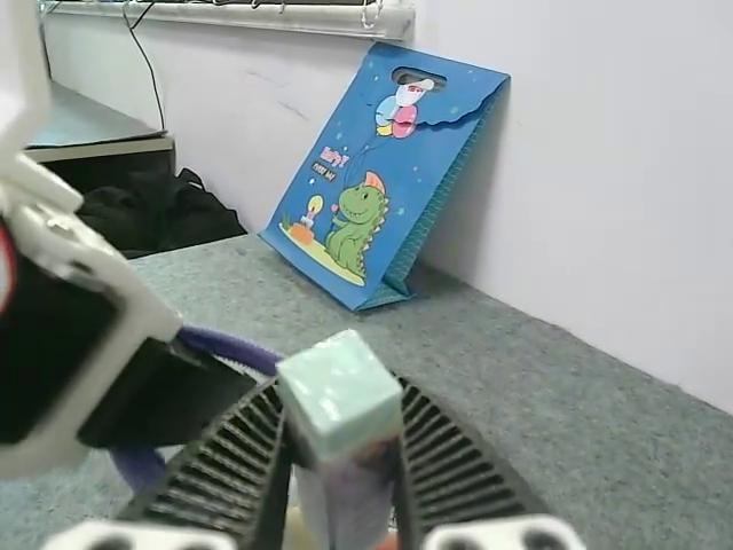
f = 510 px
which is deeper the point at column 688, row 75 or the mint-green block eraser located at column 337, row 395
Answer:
the point at column 688, row 75
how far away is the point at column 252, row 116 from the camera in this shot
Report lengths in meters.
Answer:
0.879 m
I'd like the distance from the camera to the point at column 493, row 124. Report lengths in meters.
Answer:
0.506 m
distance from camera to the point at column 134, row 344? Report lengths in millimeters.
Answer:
139 mm
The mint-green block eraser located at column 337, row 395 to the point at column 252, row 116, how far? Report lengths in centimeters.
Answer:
85.7 cm
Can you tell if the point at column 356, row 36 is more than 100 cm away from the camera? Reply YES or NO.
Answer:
NO
